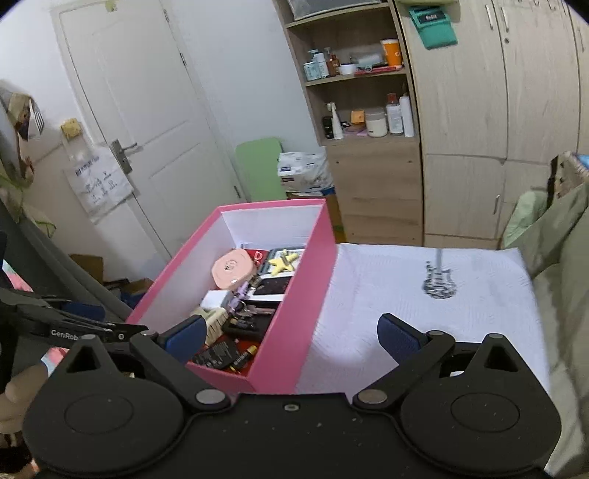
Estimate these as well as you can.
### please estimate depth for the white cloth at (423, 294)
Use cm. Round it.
Around 36 centimetres

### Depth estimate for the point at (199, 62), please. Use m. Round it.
Around 1.48 metres

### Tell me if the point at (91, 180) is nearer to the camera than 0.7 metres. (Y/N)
N

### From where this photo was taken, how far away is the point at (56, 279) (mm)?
Around 618 millimetres

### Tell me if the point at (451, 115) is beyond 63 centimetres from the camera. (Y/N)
Y

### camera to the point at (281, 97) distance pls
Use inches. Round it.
Around 59 inches

